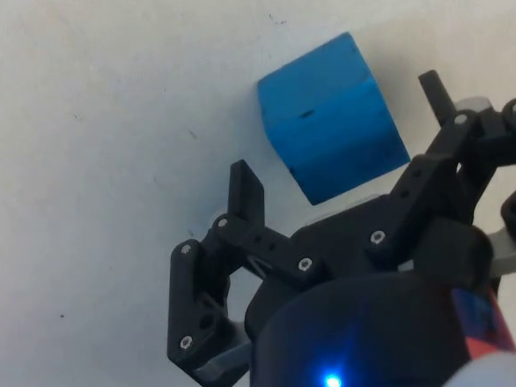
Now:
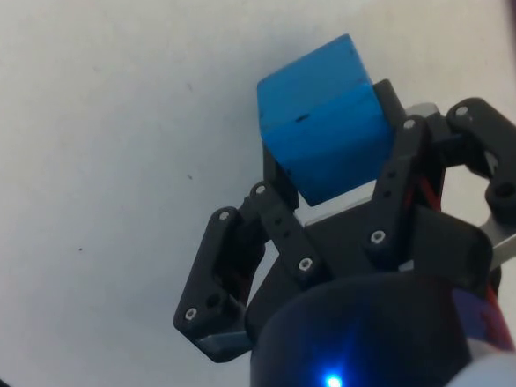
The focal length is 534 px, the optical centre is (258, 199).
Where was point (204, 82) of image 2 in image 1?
[210, 130]
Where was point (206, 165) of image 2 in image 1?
[210, 220]
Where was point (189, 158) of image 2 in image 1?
[191, 213]
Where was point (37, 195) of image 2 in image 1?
[9, 260]
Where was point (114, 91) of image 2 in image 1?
[101, 142]
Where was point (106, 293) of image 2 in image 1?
[93, 359]
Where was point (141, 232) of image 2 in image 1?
[133, 294]
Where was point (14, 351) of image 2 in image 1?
out of view
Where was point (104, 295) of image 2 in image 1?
[91, 361]
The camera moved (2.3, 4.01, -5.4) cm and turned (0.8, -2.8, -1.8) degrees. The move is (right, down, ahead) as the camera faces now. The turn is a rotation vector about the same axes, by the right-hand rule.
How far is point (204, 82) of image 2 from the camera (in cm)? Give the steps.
Same point in image 1: (210, 130)
Lens distortion: small
With the camera's turn undone = (210, 130) rotated by (-0.8, 2.8, 1.8) degrees = (238, 137)
Parallax in y = 137 − 82 = 55 px
Pixels from centre = 137 − 199 = -62 px
Depth = (focal length × move down − pixels from centre × move ahead) ÷ parallax = (534 × 4.01 − (-62) × (-5.4)) ÷ 55 = (2141.34 − 334.8) ÷ 55 = 1806.54 ÷ 55 = 32.8 cm
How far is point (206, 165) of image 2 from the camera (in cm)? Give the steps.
Same point in image 1: (210, 220)
Lens distortion: small
With the camera's turn undone = (210, 220) rotated by (-0.8, 2.8, 1.8) degrees = (235, 226)
Parallax in y = 226 − 165 = 61 px
Pixels from centre = 226 − 199 = 27 px
Depth = (focal length × move down − pixels from centre × move ahead) ÷ parallax = (534 × 4.01 − 27 × (-5.4)) ÷ 61 = (2141.34 − (-145.8)) ÷ 61 = 2287.14 ÷ 61 = 37.5 cm
